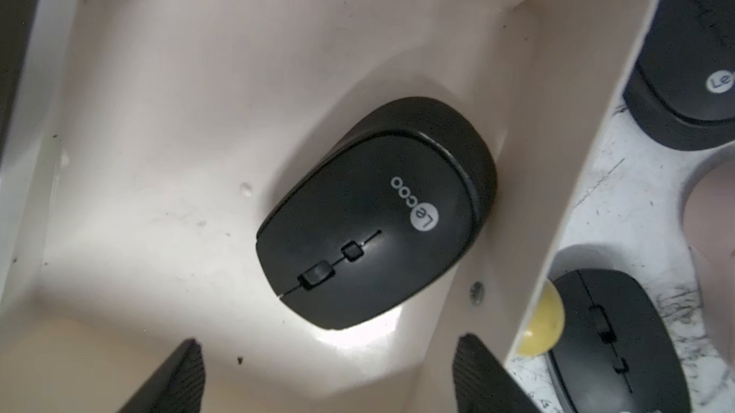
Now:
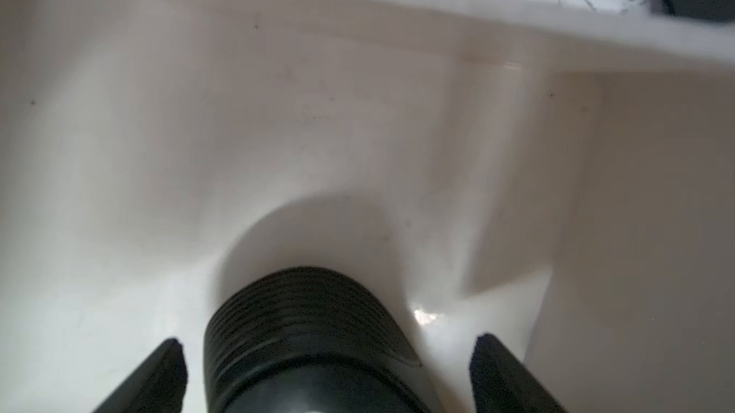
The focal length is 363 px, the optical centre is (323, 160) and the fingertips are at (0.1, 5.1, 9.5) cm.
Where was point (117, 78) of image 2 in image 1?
out of view
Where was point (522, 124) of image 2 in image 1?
[484, 53]
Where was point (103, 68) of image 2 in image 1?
out of view
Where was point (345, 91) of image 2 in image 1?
[362, 13]
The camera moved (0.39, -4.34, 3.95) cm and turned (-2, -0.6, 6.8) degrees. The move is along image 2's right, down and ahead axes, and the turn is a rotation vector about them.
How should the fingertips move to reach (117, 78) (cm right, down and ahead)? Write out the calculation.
Match in image 1: out of view, so can't triangulate
Depth ~ 10.6 cm
Right of the camera ~ -6.0 cm
Down from the camera ~ -2.2 cm
From the fingertips = (right, down, depth) - fingertips = (-6.0, -2.2, 10.6) - (0.1, 5.1, 9.5) = (-6.1, -7.3, 1.1) cm
Between the fingers? no
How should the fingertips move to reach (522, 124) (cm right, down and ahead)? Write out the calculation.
Match in image 1: (484, 53)
Lens distortion: small
Corrected for the turn = (484, 53) rotated by (2, 0.6, -6.8) degrees = (476, 20)
Disparity in y = 20 - 124 = -104 px
Pixels from centre = 20 - 160 = -140 px
Depth = (focal length * move down - pixels from centre * move ahead) / disparity = (363 * (-4.34) - (-140) * 3.95) / (-104) = (-1575.42 - (-553)) / (-104) = -1022.42 / (-104) = 9.8 cm
Right of the camera = (x - centre x) * depth / focal length = (522 - 323) * 9.8 / 363 = 5.4 cm
Down from the camera = (y - centre y) * depth / focal length = (124 - 160) * 9.8 / 363 = -1.0 cm
From the fingertips = (right, down, depth) - fingertips = (5.4, -1.0, 9.8) - (0.1, 5.1, 9.5) = (5.3, -6.1, 0.3) cm
Between the fingers? no
